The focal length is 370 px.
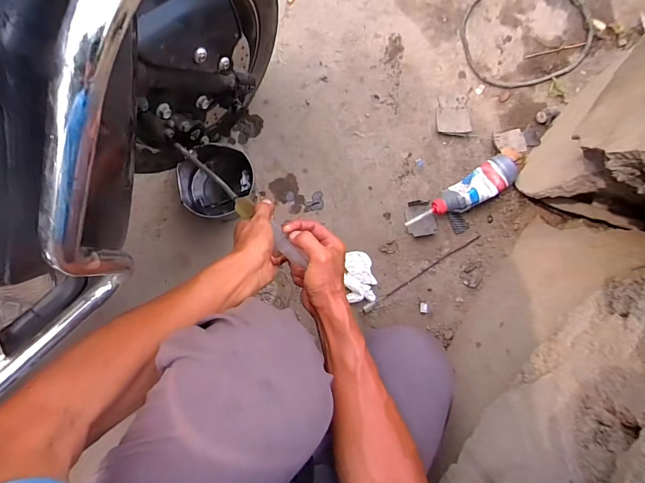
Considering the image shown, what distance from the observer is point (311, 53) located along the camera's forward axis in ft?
2.499

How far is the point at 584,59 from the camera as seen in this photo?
768 mm

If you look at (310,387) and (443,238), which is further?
(443,238)

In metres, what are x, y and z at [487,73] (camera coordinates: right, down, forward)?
(0.347, -0.354, 0.770)

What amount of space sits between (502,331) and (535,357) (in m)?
0.185

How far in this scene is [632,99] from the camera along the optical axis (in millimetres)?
396

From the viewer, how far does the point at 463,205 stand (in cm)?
71.4

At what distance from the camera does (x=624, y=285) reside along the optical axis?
40.4 centimetres

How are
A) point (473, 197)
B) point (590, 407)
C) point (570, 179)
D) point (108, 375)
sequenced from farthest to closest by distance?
point (473, 197), point (570, 179), point (590, 407), point (108, 375)

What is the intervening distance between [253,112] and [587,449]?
0.734m

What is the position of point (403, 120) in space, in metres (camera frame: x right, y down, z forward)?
(0.171, -0.255, 0.770)

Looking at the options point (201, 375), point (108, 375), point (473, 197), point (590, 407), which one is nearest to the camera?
point (201, 375)

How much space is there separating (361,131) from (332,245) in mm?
365

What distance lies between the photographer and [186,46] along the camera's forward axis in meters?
0.387

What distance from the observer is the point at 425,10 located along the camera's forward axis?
774 millimetres

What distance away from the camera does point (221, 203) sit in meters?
0.734

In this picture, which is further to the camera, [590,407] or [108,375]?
[590,407]

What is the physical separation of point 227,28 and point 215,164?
0.332 m

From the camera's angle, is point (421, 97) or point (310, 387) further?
point (421, 97)

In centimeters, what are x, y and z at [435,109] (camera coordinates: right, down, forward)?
(24.0, -27.9, 77.2)

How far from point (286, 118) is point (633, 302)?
630 mm

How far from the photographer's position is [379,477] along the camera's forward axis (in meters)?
0.376

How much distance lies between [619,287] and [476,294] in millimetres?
353
